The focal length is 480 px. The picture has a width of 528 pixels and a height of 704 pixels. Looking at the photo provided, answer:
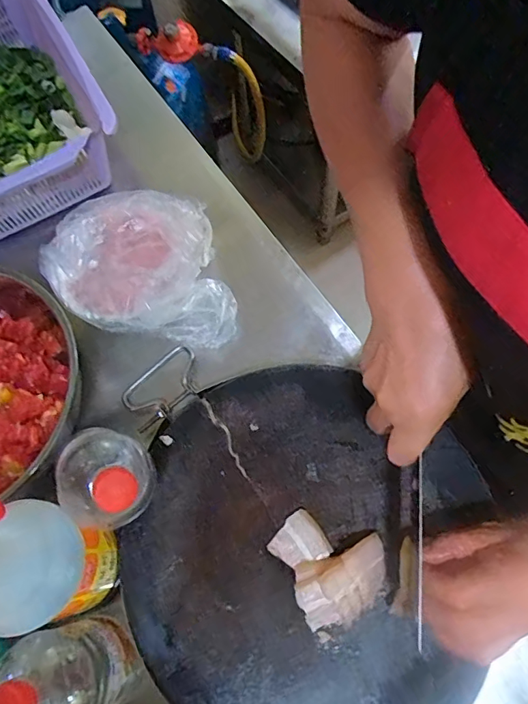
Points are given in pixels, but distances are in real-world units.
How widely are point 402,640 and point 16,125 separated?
2.261 feet

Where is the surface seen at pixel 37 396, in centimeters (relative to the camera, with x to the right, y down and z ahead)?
(-22.4, 4.4, 48.0)

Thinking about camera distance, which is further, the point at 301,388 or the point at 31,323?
the point at 31,323

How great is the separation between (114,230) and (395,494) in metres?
0.381

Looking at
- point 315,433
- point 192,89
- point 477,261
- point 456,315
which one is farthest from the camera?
point 192,89

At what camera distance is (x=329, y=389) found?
460mm

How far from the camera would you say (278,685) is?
1.250 feet

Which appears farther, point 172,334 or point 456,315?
point 172,334

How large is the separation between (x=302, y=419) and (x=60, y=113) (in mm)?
483

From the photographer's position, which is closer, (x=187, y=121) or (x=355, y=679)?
(x=355, y=679)

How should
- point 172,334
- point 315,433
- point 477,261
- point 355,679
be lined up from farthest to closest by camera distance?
point 172,334, point 315,433, point 355,679, point 477,261

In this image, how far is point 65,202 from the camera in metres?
0.593

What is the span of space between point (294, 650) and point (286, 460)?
5.97 inches

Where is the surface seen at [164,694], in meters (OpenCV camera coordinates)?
(-0.079, 0.271, 0.384)

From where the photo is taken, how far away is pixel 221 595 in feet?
1.352

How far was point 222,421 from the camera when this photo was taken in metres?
0.458

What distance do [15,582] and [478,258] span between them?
0.336 meters

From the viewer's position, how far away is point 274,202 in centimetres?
159.6

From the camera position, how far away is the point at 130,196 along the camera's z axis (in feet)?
1.680

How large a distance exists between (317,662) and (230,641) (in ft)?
0.236

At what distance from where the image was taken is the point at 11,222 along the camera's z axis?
57.7 centimetres

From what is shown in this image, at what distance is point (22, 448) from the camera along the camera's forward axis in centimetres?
46.7

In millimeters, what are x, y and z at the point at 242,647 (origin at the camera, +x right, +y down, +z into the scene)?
(-18, 241, 395)
